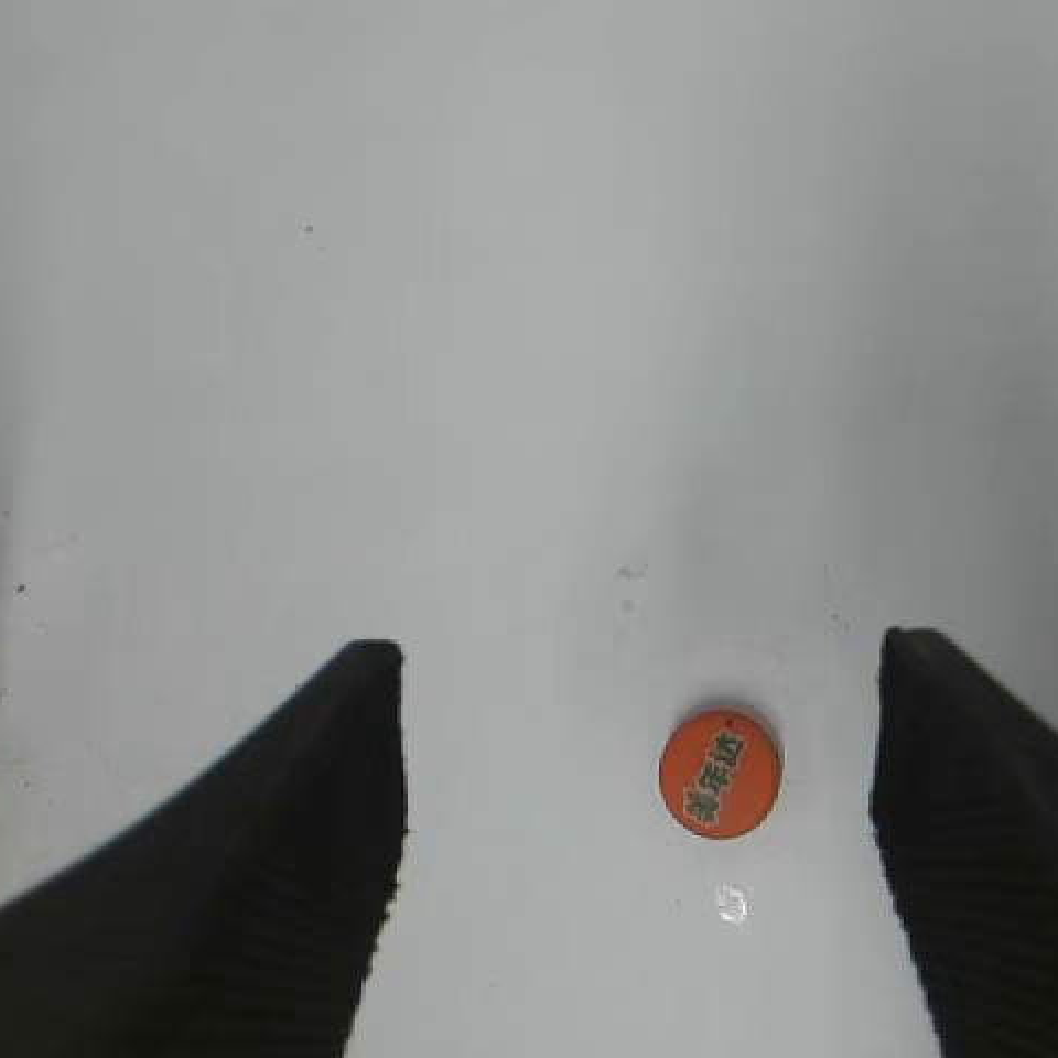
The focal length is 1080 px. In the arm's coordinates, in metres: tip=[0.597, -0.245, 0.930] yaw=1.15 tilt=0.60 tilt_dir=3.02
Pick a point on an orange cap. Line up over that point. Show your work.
Orange cap: pixel (719, 772)
Going straight down, the gripper lands at: (753, 676)
Error right in the image ≈ -0.009 m
Error up in the image ≈ -0.022 m
Image right, in the arm's axes = (cos(yaw), sin(yaw)) = (cos(1.15), sin(1.15)) = (0.408, 0.913)
Image up, in the arm's axes = (-sin(yaw), cos(yaw)) = (-0.913, 0.408)
Move = error right × image right + error up × image up = -0.009 × (0.408, 0.913) + (-0.022) × (-0.913, 0.408) = (0.016, -0.017) m
New position = tip + move = (0.597, -0.245) + (0.016, -0.017) = (0.613, -0.262) m
Distance to move = √(0.016² + (-0.017)²) = 0.023 m
Lined up already (within 0.02 m)? 0.023 ≥ 0.02, so no
